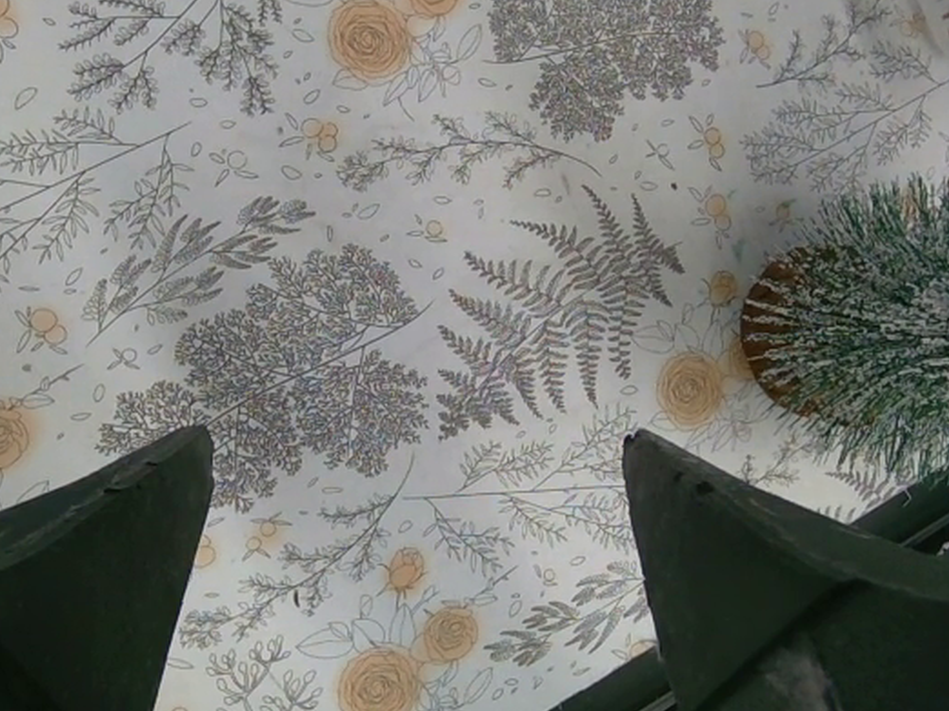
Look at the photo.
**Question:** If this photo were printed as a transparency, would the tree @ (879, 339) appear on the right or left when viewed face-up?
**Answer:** Right.

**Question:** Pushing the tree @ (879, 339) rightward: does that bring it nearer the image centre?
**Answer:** No.

